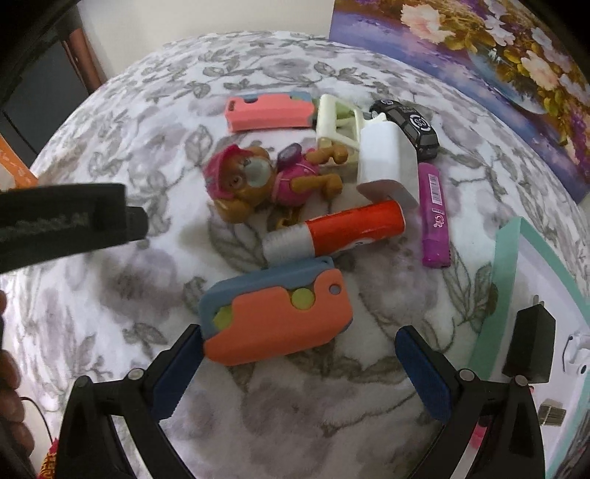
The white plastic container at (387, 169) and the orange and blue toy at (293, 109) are 9 cm apart.
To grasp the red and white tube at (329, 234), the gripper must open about 2 cm.
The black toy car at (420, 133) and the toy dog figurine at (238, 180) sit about 13 cm from each other.
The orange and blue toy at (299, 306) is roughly 4 cm across.
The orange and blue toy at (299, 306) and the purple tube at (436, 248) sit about 9 cm from each other.
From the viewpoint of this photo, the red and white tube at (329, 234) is 11 cm away.
